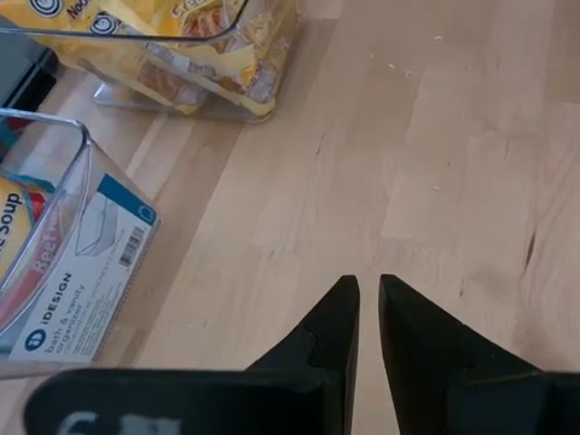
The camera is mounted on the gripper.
depth reading for the spot at pixel <232, 179> (mm): 327
the spot at pixel <377, 237> z distance from camera (mm): 271
the spot at pixel <352, 46> to the spot at pixel <232, 179> straight line (mm): 164
the spot at pixel <180, 67> camera distance (mm): 302
depth difference (the spot at pixel <146, 91> farther than the spot at pixel <482, 231>) (mm): 104
the spot at pixel <532, 341> z-depth (mm): 218
point-to-point distance the spot at pixel <180, 67>–the spot at pixel <377, 237> (mm): 193
the spot at pixel <352, 46> distance from viewpoint (mm): 354
